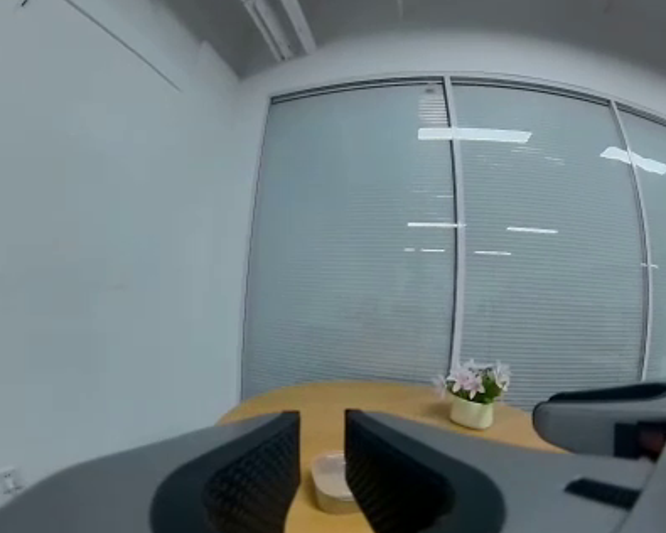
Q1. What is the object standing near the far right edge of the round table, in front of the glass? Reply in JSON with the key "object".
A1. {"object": "potted flowers"}

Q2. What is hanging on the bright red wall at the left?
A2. The left wall is white, not red.

Q3. From where this photo was taken, how far away is the point at (331, 481) (centimetres)? Use a full sentence.
A3. From the viewpoint of this photo, the point at (331, 481) is 34.3 centimeters away.

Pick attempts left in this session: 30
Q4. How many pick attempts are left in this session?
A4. 30 pick attempts

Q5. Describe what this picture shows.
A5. A gripper's two dark, textured fingers reach over a round wooden table holding a small pot of flowers and a pale container, with a white wall and large glass panels with blinds behind.

Q6. What depth would a depth sensor at the camera report for the surface at (331, 353) (centimetres)? Use a full sentence.
A6. The z-distance from the camera to the surface at (331, 353) is 111.6 centimeters.

